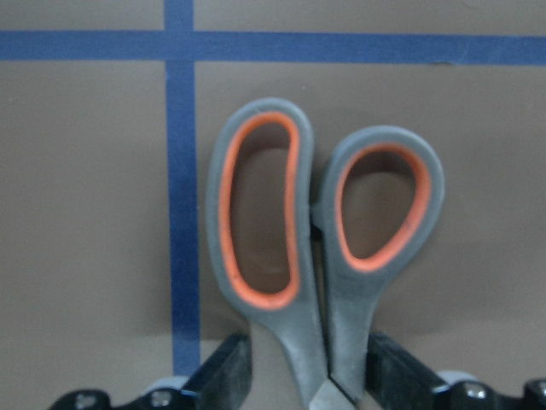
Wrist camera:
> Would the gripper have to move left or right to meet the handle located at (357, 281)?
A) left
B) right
B
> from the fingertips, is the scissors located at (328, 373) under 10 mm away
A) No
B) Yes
A
